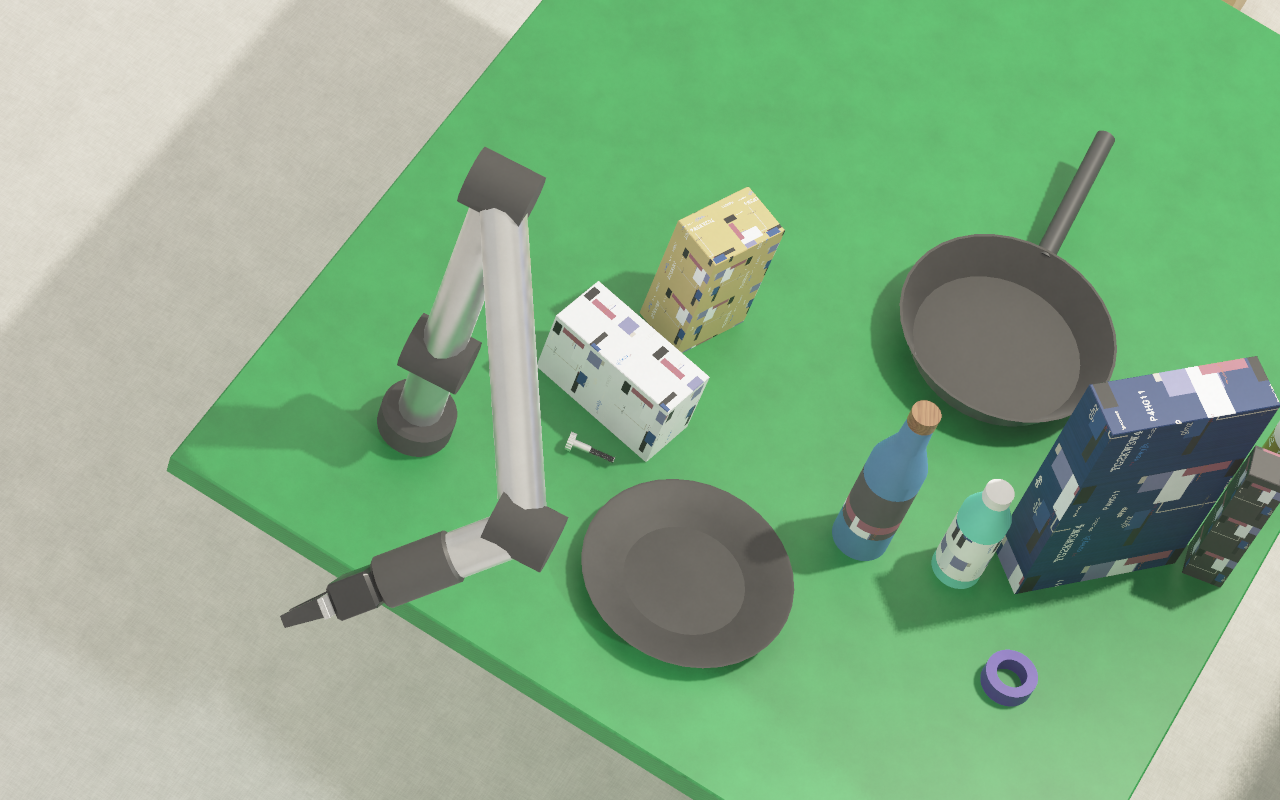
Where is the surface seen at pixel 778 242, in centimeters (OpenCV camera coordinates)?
(14.1, -16.0, 408.2)

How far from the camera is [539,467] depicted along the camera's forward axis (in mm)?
3719

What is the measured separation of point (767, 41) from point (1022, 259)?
384 mm

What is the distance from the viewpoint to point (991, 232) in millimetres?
4349

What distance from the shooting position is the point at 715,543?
403.5cm

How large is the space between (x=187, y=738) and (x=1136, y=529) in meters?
1.224

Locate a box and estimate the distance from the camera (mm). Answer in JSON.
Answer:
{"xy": [712, 270], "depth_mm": 4029}

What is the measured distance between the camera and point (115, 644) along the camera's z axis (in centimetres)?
471.1

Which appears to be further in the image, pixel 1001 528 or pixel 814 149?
pixel 814 149

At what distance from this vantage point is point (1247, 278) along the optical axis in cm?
440.0

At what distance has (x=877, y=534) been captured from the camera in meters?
4.029

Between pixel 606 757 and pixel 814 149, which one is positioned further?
pixel 606 757

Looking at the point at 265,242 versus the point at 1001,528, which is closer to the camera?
the point at 1001,528

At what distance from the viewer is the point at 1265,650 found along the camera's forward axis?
5.102 m

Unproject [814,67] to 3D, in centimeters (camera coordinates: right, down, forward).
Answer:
(19.2, -36.6, 441.8)

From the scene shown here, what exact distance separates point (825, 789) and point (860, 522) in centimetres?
28.2

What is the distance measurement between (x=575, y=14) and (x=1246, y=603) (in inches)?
52.18

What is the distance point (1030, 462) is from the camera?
419.0 cm

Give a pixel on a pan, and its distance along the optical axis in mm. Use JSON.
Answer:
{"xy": [1011, 318], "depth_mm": 4285}
